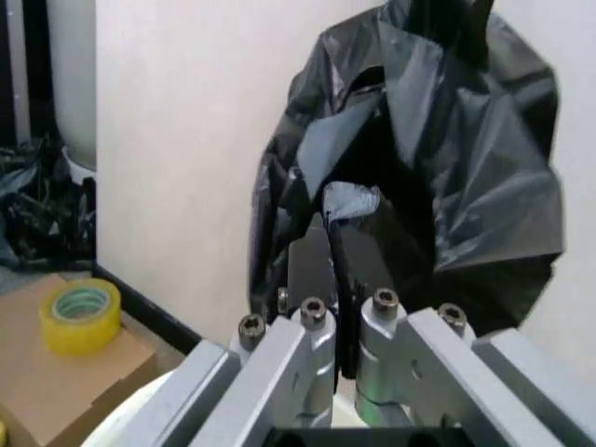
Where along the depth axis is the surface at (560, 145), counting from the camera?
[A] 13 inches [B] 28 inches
[A]
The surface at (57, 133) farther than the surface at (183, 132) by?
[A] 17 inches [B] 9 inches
[A]
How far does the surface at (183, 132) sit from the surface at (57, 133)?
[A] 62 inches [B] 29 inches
[B]
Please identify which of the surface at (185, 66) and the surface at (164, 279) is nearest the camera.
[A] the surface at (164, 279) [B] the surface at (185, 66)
[B]
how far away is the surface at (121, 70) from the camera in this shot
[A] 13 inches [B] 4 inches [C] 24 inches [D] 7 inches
[C]
